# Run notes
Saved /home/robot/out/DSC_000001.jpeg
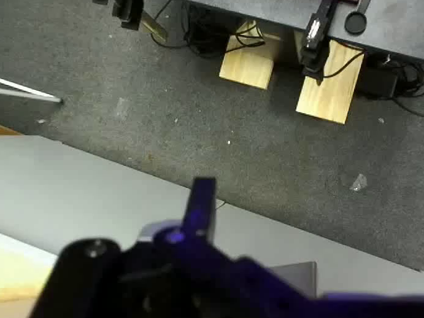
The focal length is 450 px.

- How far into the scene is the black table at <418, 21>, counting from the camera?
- 17.1 inches
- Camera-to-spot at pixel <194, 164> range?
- 49.3 inches
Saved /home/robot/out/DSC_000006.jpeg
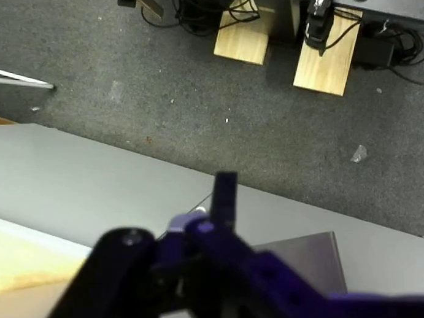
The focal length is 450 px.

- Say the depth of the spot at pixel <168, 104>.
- 49.1 inches
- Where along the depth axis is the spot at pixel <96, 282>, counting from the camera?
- 4.1 inches
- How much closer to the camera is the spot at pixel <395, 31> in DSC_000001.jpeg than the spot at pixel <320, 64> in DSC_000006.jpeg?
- 24.4 inches
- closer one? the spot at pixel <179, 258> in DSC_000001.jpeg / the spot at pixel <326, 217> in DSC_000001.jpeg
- The spot at pixel <179, 258> in DSC_000001.jpeg
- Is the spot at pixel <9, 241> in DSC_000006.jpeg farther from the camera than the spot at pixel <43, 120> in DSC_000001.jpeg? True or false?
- False
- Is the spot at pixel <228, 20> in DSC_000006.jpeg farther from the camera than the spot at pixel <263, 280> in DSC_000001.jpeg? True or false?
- True
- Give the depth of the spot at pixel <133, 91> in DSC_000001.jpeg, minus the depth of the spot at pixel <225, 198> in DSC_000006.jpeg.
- 44.9 inches
